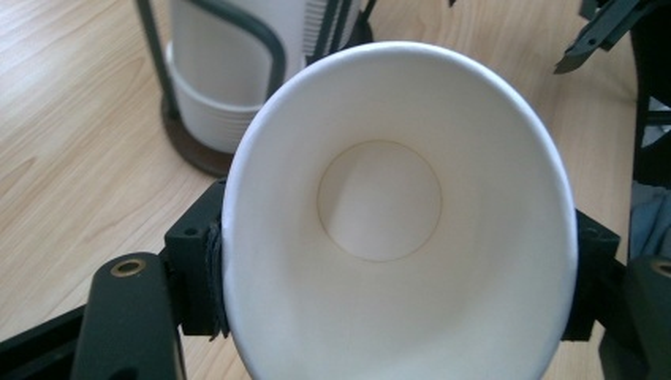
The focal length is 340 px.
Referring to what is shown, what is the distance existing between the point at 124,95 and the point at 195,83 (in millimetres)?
99

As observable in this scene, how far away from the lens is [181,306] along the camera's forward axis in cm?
7.0

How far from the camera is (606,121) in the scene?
351 millimetres

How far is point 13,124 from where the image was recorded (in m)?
0.21

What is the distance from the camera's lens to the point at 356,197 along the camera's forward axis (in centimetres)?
13.8

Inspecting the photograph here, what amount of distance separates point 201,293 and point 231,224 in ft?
0.05

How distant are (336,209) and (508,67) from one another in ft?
0.99

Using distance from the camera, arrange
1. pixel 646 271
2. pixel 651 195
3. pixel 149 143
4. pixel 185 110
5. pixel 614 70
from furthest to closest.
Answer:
pixel 614 70 → pixel 651 195 → pixel 149 143 → pixel 185 110 → pixel 646 271

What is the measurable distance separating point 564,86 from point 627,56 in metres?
0.13

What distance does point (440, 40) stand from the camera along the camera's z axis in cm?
33.9

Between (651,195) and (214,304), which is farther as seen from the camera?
(651,195)

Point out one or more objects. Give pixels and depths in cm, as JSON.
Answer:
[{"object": "cup", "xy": [396, 222], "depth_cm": 13.6}]

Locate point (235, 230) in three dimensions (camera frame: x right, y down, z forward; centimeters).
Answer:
(-2.2, 0.9, 7.4)

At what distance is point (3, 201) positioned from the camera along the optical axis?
7.63 inches

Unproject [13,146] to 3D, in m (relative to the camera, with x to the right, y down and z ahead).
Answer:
(-0.195, -0.027, 0.206)

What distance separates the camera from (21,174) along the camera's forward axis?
0.20 m

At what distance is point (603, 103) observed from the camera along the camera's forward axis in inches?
14.22

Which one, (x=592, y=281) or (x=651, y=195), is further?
(x=651, y=195)
